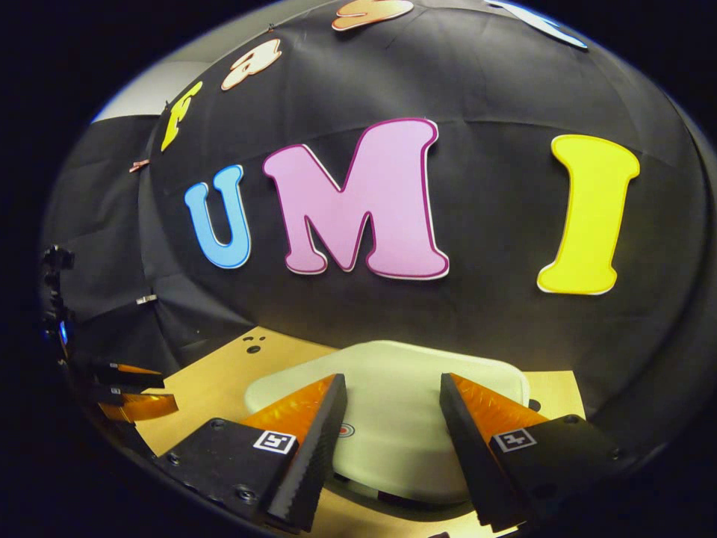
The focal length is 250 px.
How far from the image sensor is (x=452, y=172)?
0.967 feet

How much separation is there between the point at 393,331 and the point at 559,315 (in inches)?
13.66

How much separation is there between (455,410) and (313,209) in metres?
0.419

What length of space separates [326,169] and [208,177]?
395 mm

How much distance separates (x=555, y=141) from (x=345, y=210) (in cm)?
36.0

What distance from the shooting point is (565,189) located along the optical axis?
22.0 centimetres

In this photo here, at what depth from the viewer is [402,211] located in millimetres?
357

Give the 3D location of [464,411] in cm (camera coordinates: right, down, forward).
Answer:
(4.8, 7.7, 8.6)

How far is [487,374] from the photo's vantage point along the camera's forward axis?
0.584ft

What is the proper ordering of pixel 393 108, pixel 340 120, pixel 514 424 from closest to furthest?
pixel 514 424
pixel 393 108
pixel 340 120

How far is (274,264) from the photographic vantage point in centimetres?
55.6

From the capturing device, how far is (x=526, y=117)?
200mm

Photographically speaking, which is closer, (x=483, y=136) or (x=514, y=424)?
(x=514, y=424)

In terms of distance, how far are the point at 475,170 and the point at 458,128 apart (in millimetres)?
76

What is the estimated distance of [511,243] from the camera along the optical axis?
30.1cm

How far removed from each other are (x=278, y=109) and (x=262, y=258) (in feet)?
1.314

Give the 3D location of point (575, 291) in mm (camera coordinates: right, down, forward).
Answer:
(356, 38, 272)

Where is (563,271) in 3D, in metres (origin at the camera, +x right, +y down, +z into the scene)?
(0.317, 0.001, 0.272)

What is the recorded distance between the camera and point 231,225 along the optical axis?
0.548 m

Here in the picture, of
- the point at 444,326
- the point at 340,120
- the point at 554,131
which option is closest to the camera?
the point at 554,131

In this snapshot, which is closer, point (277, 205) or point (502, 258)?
point (502, 258)

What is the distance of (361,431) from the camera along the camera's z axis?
11.1 centimetres

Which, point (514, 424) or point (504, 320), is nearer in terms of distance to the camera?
point (514, 424)
